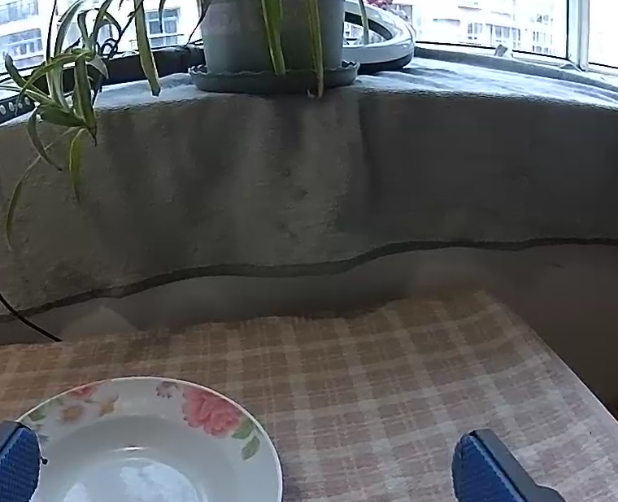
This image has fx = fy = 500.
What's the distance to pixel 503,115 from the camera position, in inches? 16.8 inches
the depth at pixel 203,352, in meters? 0.394 meters
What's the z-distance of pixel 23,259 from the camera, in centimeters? 38.8 centimeters
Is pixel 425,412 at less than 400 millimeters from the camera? Yes
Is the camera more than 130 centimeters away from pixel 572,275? No
